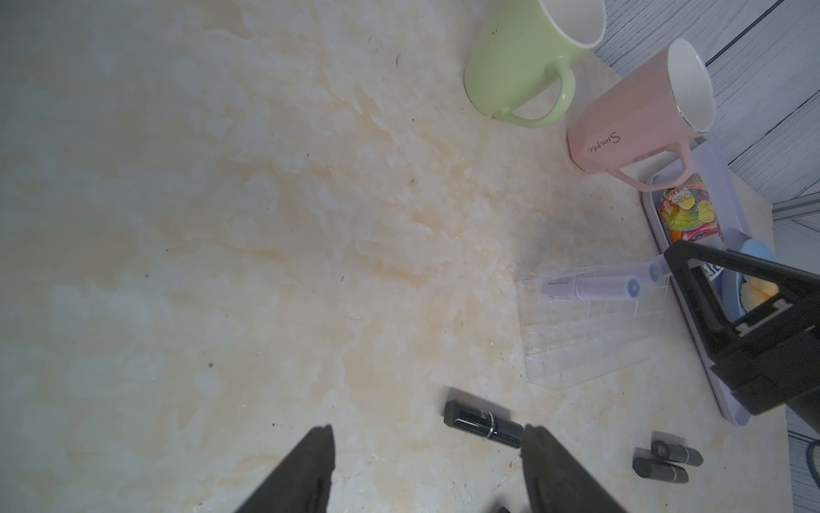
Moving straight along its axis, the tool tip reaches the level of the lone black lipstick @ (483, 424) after 4in.
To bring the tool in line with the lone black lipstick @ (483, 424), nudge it right.
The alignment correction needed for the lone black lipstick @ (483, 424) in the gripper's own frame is 2in to the right and 5in down.
